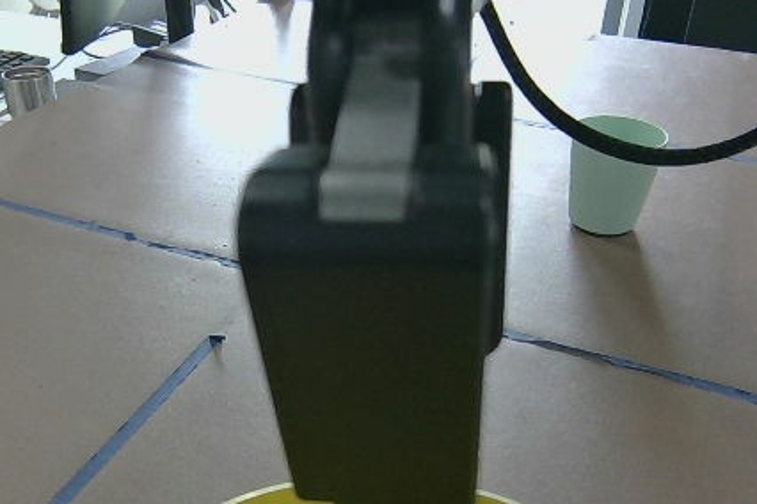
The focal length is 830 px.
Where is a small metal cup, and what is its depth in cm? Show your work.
Position in the image: (29, 86)
Edges: (4, 93), (54, 83)
Apparent size = √((54 − 4)² + (93 − 83)²) = 51 px
Actual size ≈ 5.7 cm
Depth = focal length × actual size ÷ apparent size = 830 × 5.7 ÷ 51 = 92.8 cm
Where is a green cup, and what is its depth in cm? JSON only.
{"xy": [608, 189], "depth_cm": 66.8}
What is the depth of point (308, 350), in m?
0.12
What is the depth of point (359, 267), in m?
0.11
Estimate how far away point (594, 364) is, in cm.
54.8
